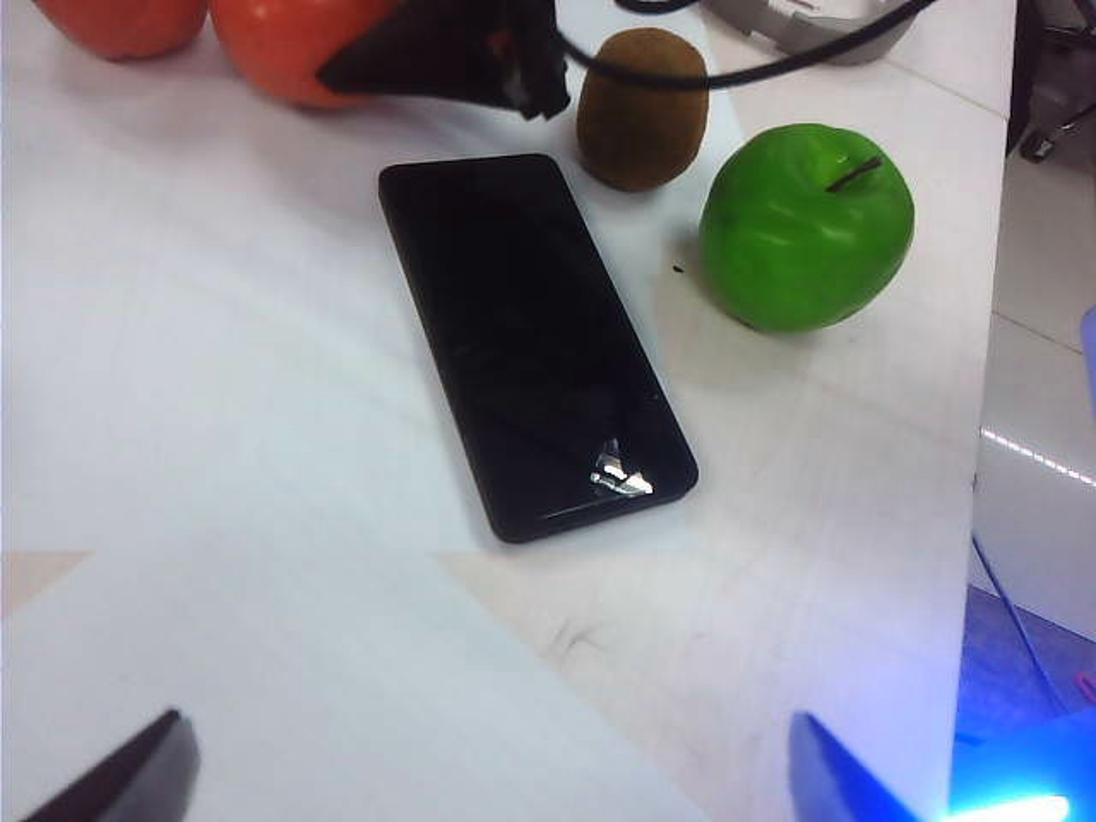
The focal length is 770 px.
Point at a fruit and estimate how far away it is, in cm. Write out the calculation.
Pixel: (805, 238)
Endpoints: (701, 226), (911, 226)
Size in the image = 911 − 701 = 210 px
Real size ≈ 7.9 cm
Depth = focal length × real size ÷ size in the image = 770 × 7.9 ÷ 210 = 29.0 cm
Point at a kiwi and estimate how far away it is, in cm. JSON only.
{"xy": [641, 136], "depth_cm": 32.7}
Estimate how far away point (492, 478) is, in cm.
26.7
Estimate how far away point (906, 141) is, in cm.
43.8
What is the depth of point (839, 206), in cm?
28.8
